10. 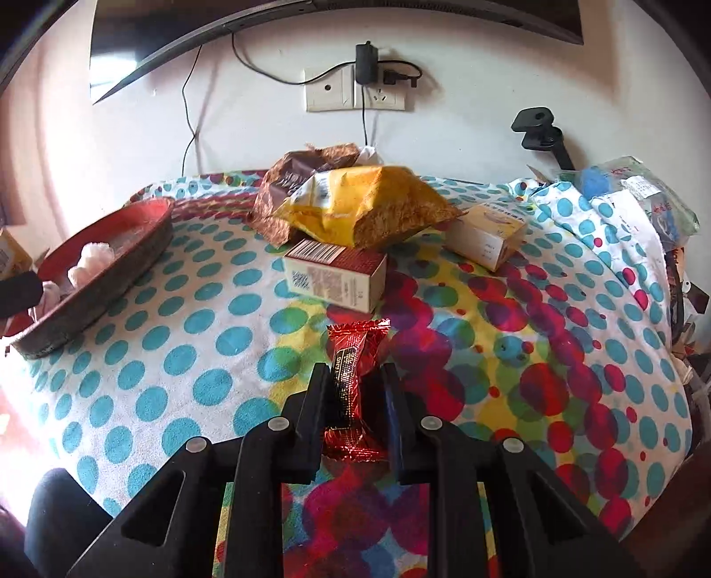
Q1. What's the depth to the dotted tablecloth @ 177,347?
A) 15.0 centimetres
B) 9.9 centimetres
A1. A)

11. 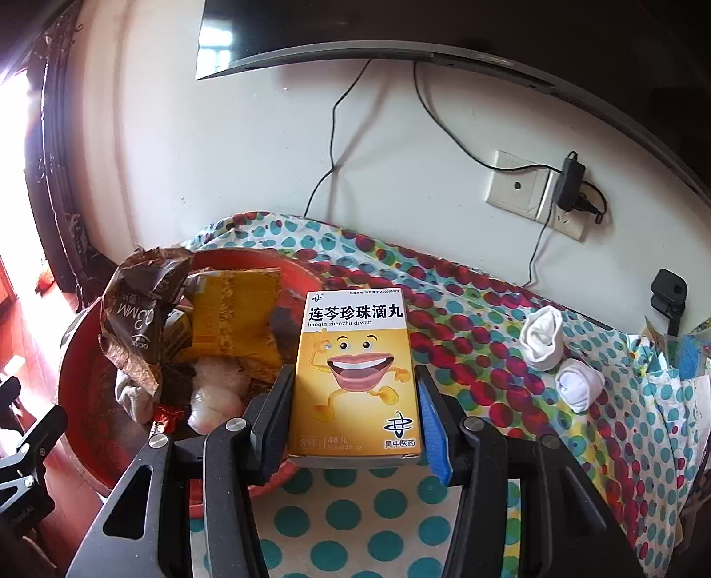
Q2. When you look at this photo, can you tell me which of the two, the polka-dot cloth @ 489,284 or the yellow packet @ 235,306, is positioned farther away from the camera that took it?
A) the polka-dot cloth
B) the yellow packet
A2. A)

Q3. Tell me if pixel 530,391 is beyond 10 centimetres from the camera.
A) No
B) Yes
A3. B)

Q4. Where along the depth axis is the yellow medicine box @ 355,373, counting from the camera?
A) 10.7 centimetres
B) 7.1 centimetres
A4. A)

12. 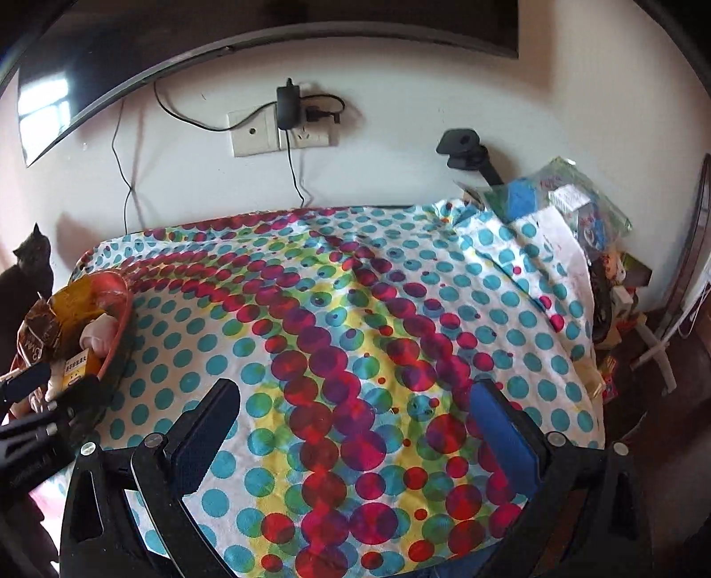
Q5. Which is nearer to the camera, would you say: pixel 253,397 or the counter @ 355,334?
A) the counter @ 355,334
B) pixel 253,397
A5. B)

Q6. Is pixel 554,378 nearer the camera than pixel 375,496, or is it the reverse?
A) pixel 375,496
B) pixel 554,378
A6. A)

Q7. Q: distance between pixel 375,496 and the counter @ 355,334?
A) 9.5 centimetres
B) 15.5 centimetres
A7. B)

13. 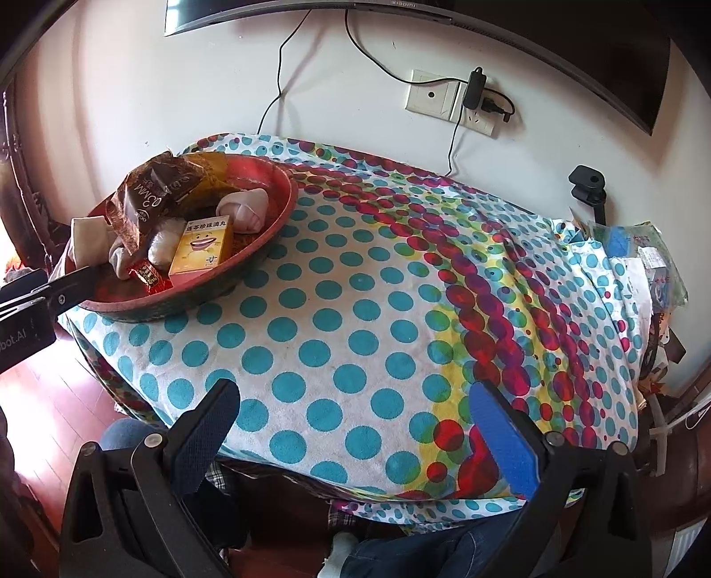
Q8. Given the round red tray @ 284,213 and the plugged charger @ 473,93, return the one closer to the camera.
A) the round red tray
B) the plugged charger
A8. A)

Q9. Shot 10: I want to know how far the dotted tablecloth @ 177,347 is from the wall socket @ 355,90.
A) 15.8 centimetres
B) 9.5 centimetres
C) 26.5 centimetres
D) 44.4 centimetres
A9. D)

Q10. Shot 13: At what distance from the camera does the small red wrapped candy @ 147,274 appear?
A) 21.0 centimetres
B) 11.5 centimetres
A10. A)

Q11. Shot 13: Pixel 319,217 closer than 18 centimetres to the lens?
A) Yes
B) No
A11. B)

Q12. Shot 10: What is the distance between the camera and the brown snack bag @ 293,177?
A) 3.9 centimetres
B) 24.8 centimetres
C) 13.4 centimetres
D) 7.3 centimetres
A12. B)

